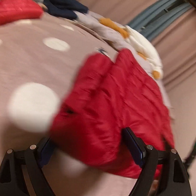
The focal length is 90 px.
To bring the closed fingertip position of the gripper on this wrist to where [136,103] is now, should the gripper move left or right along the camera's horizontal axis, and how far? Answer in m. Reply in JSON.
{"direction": "right", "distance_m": 0.070}

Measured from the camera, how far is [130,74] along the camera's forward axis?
176 mm

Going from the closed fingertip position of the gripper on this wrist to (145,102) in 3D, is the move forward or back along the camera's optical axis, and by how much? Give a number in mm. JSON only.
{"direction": "forward", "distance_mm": 28}

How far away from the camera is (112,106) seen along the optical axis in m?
0.106

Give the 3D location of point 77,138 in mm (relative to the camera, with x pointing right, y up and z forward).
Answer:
(-18, -37, 77)

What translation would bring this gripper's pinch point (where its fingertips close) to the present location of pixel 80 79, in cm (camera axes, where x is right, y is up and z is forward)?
(-1.9, 7.0, 0.8)

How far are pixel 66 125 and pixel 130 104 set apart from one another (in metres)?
0.095

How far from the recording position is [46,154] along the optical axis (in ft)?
0.199

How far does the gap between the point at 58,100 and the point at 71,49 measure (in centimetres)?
15.4

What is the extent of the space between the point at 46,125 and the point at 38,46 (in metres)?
0.161

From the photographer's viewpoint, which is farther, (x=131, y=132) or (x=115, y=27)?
(x=115, y=27)

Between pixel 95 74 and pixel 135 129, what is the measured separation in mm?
99

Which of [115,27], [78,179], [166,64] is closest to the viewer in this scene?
[78,179]

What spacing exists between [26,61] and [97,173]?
0.200 m

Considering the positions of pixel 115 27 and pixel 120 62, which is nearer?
pixel 120 62

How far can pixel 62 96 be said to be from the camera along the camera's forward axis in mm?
124

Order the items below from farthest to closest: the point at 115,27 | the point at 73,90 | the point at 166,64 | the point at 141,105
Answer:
the point at 166,64 > the point at 115,27 > the point at 141,105 > the point at 73,90

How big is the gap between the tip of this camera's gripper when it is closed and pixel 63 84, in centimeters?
7.8

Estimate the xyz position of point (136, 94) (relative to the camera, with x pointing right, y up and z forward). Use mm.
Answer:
(68, 6, 154)

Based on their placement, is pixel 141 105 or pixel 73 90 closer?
pixel 73 90

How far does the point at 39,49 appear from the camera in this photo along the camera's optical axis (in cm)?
13.8

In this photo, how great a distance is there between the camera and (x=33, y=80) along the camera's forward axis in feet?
0.347

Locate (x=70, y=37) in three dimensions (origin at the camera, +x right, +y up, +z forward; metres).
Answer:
(-0.083, 0.191, 0.237)

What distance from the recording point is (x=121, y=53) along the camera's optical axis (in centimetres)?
18.2

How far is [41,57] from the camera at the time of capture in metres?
0.133

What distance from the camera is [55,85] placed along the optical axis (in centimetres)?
12.6
